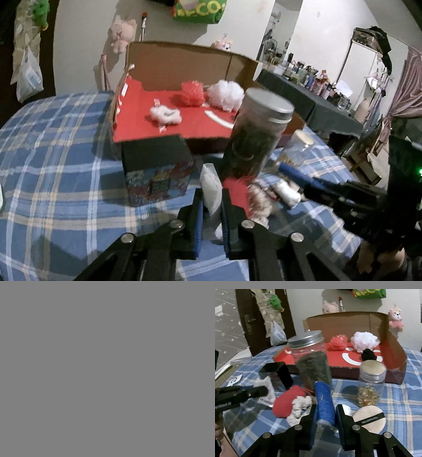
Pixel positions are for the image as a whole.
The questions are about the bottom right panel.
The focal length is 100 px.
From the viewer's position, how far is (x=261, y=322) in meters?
1.019

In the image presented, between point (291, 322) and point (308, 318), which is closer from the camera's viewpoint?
point (308, 318)

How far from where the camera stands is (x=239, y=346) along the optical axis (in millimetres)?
809

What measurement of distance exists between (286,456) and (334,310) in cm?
127.7

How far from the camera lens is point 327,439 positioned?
5.25 inches

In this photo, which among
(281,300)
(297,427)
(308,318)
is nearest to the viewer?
(297,427)

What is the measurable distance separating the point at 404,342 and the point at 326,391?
1.290 metres

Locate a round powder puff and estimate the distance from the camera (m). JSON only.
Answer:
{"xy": [371, 420], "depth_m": 0.128}

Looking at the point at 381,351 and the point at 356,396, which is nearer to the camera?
the point at 356,396

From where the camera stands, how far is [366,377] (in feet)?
0.427

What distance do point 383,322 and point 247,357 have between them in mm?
1153

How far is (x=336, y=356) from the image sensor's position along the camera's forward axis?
33.5 centimetres

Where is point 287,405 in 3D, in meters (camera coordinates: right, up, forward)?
(-0.058, -0.059, 0.177)

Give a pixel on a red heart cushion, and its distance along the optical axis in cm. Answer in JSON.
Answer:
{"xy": [286, 403], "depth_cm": 17.9}

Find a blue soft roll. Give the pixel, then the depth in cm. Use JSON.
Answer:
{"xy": [324, 403], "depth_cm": 11.4}

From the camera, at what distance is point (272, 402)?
18.8cm

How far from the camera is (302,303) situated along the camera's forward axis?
1226mm

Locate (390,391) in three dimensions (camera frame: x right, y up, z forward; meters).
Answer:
(0.147, -0.037, 0.175)

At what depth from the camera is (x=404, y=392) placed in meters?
0.160
